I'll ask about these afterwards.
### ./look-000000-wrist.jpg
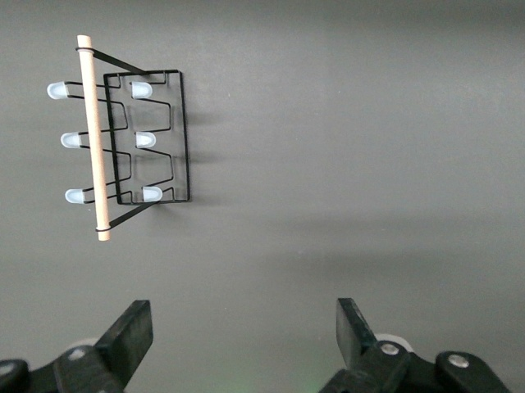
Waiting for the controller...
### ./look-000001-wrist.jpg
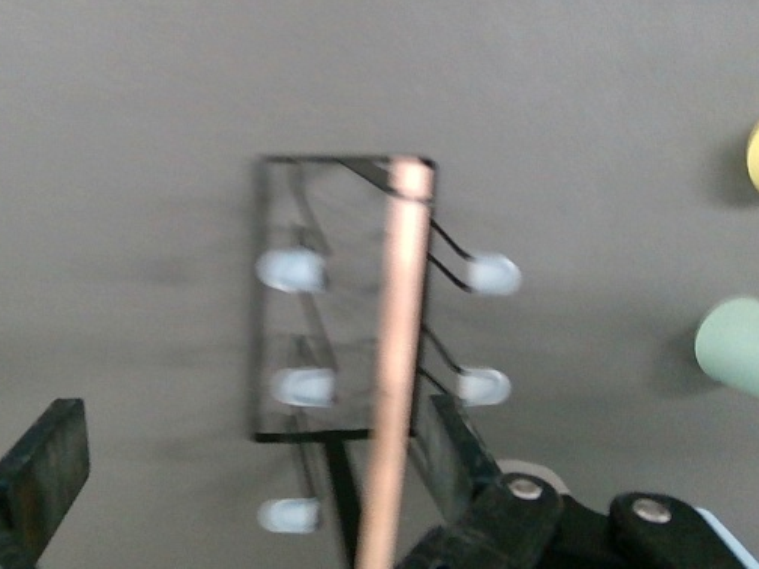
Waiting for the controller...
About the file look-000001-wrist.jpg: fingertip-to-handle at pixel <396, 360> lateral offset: right by 6 centimetres
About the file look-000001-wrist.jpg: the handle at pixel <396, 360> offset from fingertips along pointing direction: 9 centimetres
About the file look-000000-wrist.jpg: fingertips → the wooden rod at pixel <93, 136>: 30 centimetres
